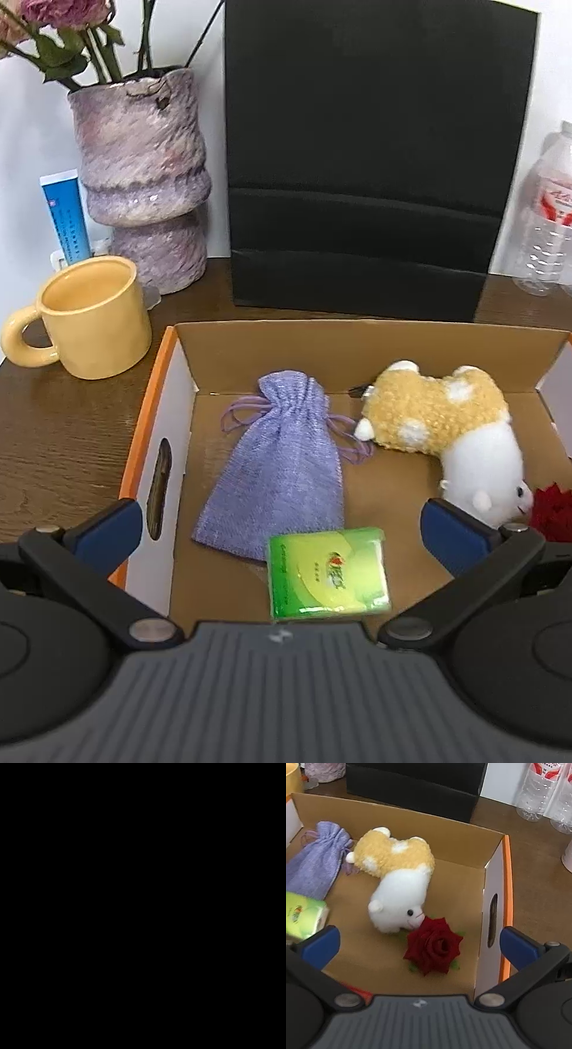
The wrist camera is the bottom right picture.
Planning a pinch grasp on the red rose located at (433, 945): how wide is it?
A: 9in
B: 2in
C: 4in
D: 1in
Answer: B
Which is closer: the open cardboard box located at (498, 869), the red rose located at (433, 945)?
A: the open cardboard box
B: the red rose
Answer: B
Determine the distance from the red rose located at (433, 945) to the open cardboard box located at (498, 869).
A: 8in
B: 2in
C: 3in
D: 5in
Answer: D
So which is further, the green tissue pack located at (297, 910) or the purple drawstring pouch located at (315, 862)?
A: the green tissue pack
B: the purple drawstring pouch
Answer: B
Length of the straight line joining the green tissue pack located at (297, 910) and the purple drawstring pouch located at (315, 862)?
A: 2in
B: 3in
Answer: B
